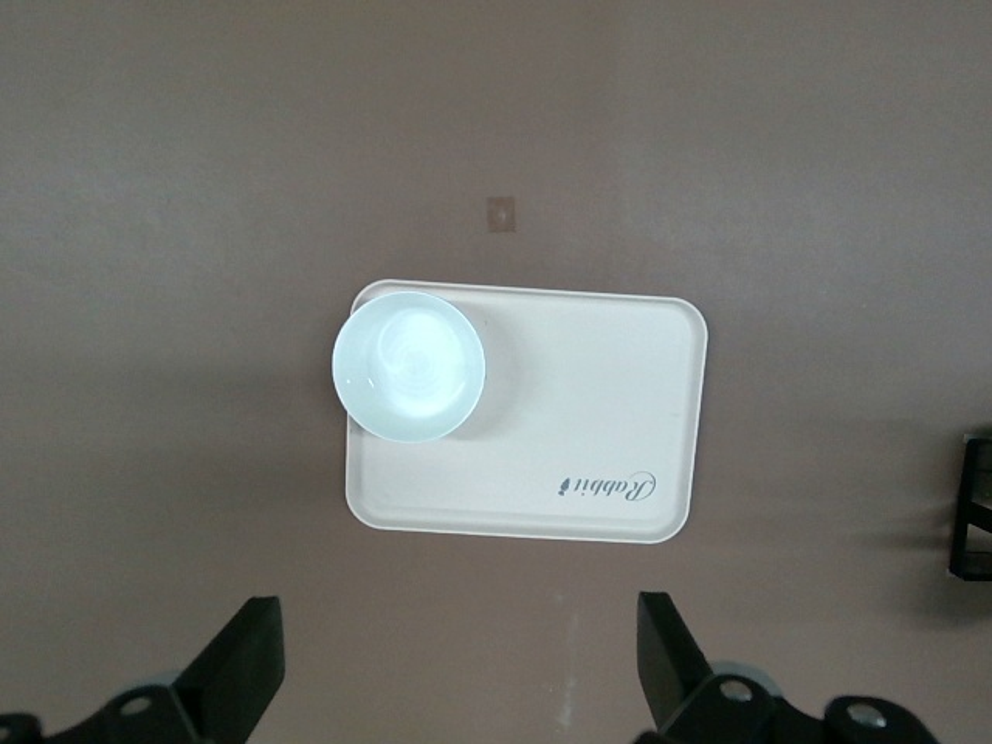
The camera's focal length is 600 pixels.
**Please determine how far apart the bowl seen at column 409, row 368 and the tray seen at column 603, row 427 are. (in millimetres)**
177

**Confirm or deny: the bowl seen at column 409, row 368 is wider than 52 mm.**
yes

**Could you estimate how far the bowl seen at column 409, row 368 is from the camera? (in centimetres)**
50.7

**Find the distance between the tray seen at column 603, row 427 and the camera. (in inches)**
21.0

